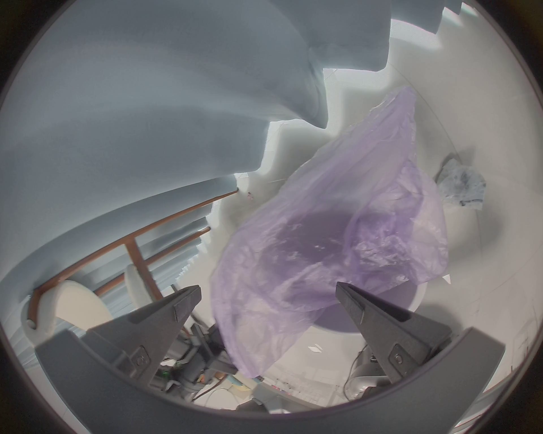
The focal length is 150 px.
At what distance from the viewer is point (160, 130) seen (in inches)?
6.06

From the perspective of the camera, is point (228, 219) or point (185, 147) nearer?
point (185, 147)

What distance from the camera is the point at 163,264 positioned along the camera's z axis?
0.606m

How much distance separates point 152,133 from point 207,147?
0.323 ft

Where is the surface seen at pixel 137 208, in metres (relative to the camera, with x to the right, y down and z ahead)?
(-0.280, -0.018, 0.240)

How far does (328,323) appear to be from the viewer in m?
0.208

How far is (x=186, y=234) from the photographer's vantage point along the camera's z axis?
1.965 feet

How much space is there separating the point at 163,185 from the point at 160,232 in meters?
0.344

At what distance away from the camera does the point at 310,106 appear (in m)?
0.197

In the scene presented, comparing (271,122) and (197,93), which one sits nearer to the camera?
(197,93)

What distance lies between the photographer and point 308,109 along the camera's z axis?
0.196m

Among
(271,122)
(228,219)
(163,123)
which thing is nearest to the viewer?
(163,123)

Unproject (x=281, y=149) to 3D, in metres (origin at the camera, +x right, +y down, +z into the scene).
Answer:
(0.029, -0.189, 0.382)

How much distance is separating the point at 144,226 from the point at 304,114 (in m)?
0.395

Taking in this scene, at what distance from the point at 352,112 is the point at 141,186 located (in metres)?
0.425

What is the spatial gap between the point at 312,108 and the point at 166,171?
9.99 inches

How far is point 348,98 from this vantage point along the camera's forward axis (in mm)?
249

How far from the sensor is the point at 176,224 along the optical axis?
491 mm

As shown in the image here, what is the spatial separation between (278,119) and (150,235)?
529mm

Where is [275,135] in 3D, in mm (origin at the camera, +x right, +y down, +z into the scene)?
(14, -228, 374)

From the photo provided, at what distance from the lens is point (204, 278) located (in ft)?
3.656

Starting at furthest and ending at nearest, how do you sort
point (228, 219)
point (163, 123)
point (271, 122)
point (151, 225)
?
point (228, 219) → point (271, 122) → point (151, 225) → point (163, 123)

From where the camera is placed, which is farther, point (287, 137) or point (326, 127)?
point (287, 137)
